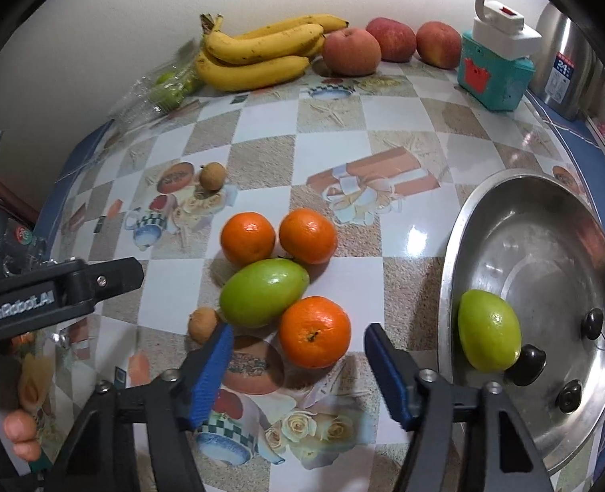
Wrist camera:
Find the depth of the spot at x=241, y=288. (Unit: mm) 132 millimeters.
If I'm looking through this camera, how far away is the spot at x=269, y=371? (Unit: mm) 141 millimeters.
Depth of the spot at x=121, y=233 from the viewer? (Unit: mm) 222 millimeters.
